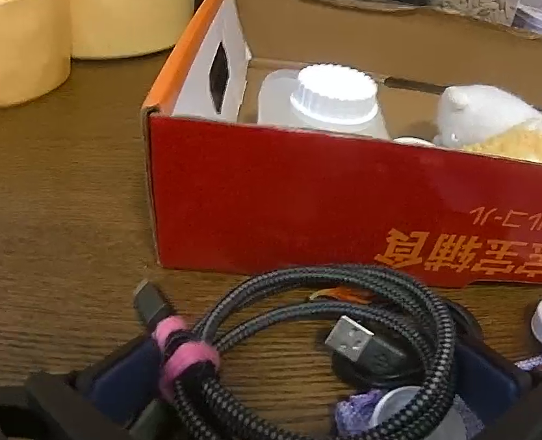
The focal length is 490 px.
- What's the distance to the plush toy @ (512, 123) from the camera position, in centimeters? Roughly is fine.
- The depth is 23 cm.
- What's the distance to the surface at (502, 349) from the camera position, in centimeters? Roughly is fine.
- The depth is 18 cm.
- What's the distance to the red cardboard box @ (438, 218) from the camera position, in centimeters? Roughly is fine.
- The depth is 17 cm.
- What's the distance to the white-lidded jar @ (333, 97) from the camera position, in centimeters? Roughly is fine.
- The depth is 20 cm.
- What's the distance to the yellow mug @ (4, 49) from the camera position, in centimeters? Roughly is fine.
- The depth is 27 cm.
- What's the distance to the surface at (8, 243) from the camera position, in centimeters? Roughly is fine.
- The depth is 20 cm.
